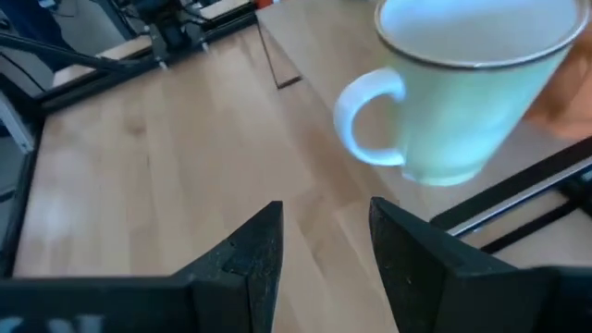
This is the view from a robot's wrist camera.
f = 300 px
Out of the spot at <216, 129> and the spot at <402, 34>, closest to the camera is the spot at <402, 34>.
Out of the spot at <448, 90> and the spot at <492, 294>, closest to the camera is the spot at <492, 294>.
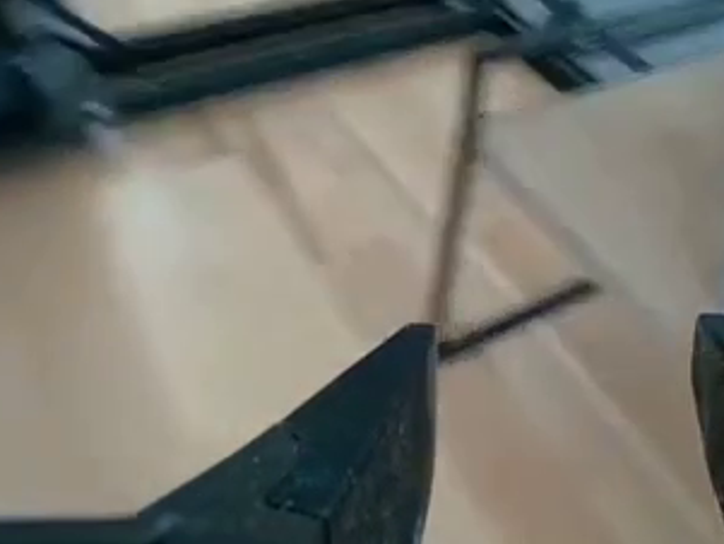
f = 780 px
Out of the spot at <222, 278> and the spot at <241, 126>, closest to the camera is the spot at <222, 278>.
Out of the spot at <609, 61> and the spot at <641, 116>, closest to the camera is the spot at <641, 116>.
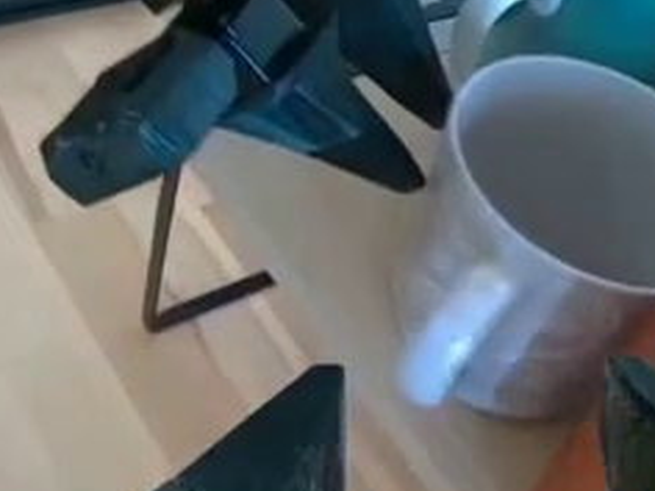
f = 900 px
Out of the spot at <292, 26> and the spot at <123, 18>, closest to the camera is the spot at <292, 26>.
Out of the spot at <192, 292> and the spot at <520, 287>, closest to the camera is the spot at <520, 287>.
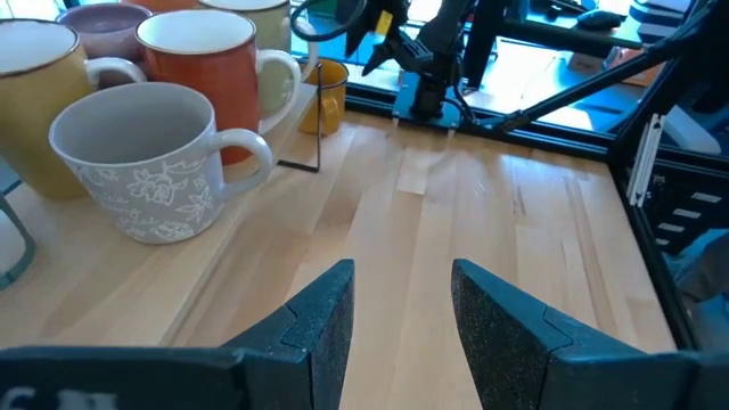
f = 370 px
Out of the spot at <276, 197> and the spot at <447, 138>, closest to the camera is the spot at <276, 197>.
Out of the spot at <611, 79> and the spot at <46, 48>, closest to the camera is the spot at <46, 48>.
